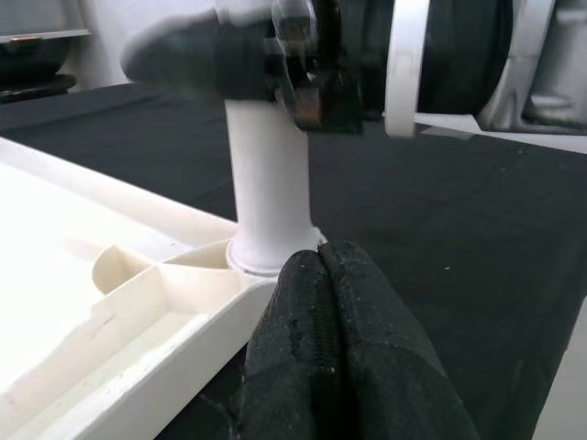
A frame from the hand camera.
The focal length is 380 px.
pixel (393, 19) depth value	11.2 cm
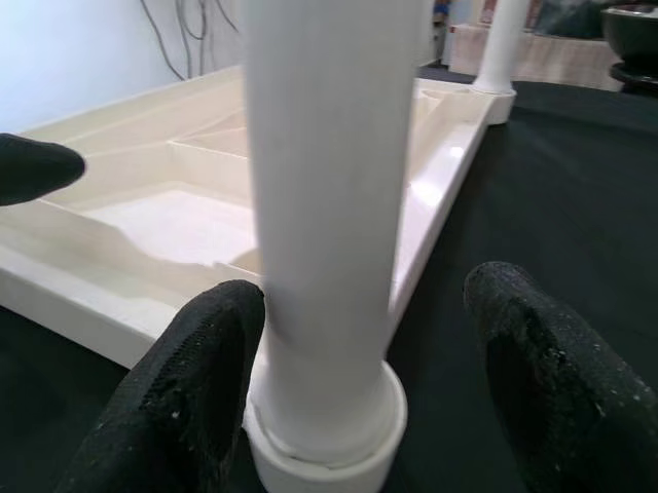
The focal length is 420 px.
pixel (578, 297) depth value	23.6 cm
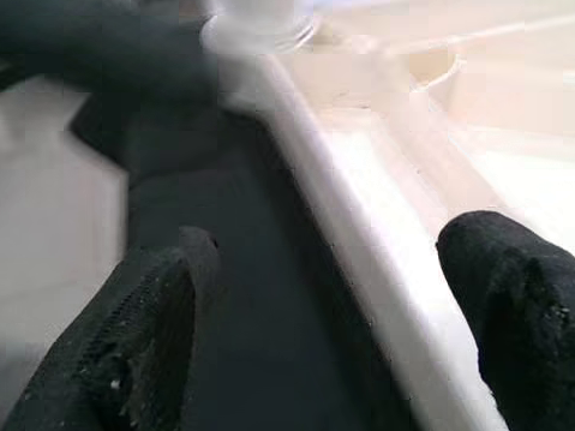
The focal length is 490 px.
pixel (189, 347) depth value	8.6 cm
